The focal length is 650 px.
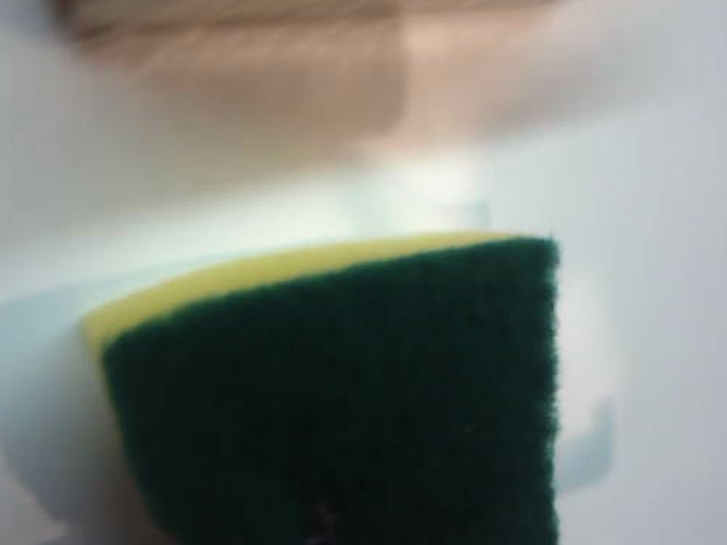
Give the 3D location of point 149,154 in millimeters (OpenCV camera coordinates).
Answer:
(-32, -18, 97)

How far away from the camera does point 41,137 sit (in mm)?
90

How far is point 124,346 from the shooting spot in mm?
82

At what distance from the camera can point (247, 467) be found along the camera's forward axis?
84 millimetres

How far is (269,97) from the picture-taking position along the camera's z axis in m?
0.105

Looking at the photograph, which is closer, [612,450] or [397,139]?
[397,139]

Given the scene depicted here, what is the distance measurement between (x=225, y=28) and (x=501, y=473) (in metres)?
0.081

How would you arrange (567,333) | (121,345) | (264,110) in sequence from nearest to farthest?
(121,345), (264,110), (567,333)

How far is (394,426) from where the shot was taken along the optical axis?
9.2cm

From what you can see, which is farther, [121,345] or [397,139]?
[397,139]

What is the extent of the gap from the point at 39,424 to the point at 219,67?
59mm

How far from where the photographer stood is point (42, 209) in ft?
0.297

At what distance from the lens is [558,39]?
5.31 inches

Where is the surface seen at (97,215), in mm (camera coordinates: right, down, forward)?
(-39, -8, 94)

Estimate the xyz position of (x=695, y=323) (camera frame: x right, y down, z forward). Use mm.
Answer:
(83, 13, 166)

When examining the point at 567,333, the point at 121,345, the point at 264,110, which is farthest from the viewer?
the point at 567,333

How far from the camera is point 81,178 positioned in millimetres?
93

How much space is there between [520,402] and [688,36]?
10.3 cm

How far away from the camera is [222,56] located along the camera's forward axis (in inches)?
3.97

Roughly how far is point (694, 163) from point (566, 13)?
53mm

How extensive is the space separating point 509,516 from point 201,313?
6.0 cm

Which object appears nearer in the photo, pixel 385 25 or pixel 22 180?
pixel 22 180

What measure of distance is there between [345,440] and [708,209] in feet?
0.398
